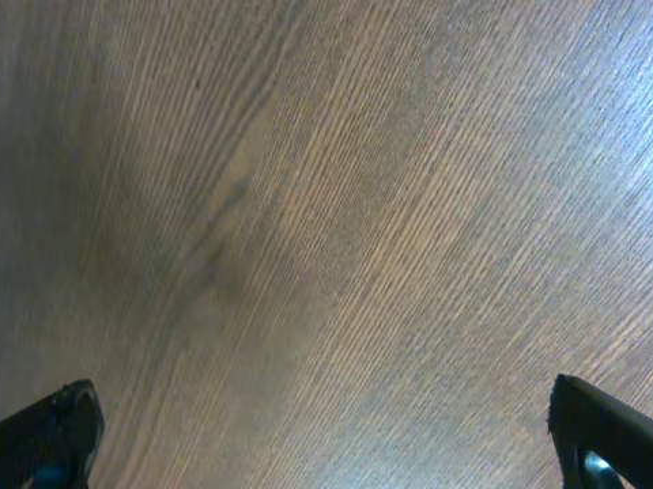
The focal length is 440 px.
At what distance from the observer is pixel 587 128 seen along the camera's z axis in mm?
177

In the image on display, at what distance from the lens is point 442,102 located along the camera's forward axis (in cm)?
18.4

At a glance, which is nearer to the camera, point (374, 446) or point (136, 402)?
point (374, 446)

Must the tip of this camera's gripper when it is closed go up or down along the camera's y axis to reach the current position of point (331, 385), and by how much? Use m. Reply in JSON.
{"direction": "down", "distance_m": 0.040}

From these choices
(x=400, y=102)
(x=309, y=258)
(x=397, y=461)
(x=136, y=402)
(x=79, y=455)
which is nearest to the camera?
(x=79, y=455)

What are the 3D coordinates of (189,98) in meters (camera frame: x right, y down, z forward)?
(-0.064, -0.068, 0.204)

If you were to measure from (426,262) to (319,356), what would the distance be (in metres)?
0.07

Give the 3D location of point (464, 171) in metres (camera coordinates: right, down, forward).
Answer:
(0.059, -0.031, 0.190)

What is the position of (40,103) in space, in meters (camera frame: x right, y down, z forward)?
(-0.146, -0.072, 0.219)

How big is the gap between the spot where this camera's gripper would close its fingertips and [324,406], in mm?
153

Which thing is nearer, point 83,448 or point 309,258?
point 83,448

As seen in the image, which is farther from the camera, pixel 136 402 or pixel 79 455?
pixel 136 402

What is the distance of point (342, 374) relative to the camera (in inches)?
9.07

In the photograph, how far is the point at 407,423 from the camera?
231 mm

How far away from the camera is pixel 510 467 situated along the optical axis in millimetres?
227

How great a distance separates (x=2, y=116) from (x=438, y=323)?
249mm

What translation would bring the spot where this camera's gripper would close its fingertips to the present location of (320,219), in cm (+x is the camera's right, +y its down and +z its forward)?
(0.0, -4.6, 11.4)

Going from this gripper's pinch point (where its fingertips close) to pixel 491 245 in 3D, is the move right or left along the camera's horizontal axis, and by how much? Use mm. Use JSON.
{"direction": "right", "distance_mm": 76}

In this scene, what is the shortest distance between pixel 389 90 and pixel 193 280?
0.14m

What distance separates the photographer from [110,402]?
26.8cm

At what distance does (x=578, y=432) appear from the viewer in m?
0.09

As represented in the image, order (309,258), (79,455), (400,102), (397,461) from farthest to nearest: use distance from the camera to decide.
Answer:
(397,461) → (309,258) → (400,102) → (79,455)

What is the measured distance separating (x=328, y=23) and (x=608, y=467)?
6.91 inches

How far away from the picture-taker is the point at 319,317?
0.22 meters

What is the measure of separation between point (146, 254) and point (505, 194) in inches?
7.07

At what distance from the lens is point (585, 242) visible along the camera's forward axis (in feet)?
0.62

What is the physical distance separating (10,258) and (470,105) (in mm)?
263
